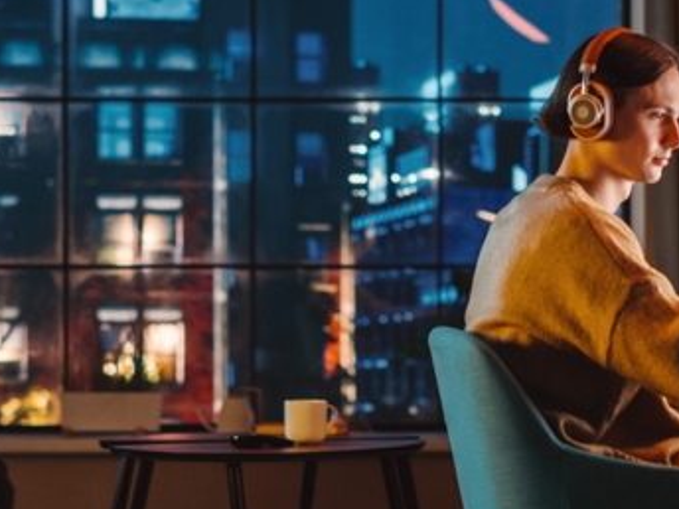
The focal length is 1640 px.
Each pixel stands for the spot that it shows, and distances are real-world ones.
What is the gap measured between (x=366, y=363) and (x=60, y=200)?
50.4 inches

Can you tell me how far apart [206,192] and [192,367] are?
73cm

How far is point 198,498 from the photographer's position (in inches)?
213

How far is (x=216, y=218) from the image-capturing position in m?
6.55

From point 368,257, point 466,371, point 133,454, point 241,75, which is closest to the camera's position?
point 466,371

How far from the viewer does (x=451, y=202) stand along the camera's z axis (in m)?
6.30

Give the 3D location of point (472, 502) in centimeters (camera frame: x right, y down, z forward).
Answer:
(21, 39, 256)

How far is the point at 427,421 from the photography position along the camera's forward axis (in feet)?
19.4

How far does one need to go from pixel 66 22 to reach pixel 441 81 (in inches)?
51.9

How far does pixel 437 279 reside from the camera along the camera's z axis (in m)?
5.80

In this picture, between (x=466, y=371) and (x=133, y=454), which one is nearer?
(x=466, y=371)

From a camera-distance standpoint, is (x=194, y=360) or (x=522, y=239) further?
(x=194, y=360)

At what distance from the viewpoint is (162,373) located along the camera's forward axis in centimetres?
622

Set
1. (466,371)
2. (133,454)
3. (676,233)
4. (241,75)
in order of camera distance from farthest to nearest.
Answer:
(241,75) > (676,233) > (133,454) > (466,371)

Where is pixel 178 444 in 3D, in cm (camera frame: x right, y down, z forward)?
(-37, 44, 377)

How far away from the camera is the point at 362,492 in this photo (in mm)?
5413

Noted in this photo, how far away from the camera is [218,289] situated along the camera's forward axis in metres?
6.21

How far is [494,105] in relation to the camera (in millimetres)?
5926

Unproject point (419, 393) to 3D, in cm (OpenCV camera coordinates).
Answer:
(30, 52, 605)

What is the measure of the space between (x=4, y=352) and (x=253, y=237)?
1.15m

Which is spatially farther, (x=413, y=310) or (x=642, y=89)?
(x=413, y=310)

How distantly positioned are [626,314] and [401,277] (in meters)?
3.58

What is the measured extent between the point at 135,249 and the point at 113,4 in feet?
4.79
